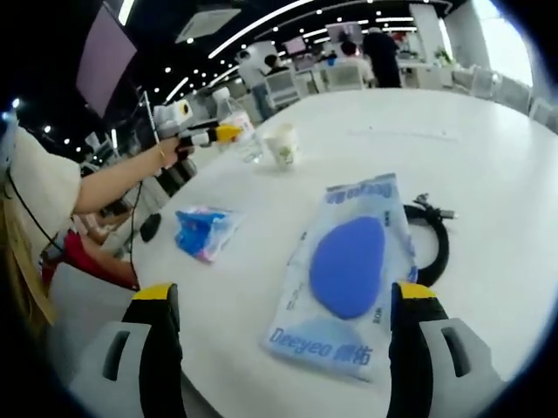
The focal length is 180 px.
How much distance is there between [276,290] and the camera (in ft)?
0.63

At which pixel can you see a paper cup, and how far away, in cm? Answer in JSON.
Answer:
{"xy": [283, 144], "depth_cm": 33.8}

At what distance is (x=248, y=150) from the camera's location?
1.208ft

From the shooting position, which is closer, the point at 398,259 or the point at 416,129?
the point at 398,259

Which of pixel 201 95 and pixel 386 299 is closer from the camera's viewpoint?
pixel 386 299

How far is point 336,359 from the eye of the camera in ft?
0.32

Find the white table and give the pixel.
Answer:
(488,148)

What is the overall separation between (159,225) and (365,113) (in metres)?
0.70

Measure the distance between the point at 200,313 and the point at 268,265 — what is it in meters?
0.12

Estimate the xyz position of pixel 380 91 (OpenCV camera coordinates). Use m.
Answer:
(0.467, -0.544, 0.671)

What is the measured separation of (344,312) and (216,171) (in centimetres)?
52.5

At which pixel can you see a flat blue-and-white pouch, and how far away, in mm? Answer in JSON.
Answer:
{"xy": [349, 269], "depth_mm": 160}

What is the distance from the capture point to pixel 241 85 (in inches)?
162.94

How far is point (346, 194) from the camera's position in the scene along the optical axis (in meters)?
0.23

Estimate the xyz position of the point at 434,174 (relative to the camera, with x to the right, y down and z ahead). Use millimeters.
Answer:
(242, -49, 219)

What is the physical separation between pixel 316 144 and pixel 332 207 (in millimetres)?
241

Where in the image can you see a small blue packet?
(206, 231)

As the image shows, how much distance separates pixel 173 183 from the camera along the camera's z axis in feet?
5.11

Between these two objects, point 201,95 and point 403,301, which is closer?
point 403,301

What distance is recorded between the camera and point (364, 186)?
0.21m

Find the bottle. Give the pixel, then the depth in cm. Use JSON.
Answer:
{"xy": [244, 136], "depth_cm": 33.9}

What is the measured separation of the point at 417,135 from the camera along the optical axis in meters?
0.31

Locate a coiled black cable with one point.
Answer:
[434, 237]
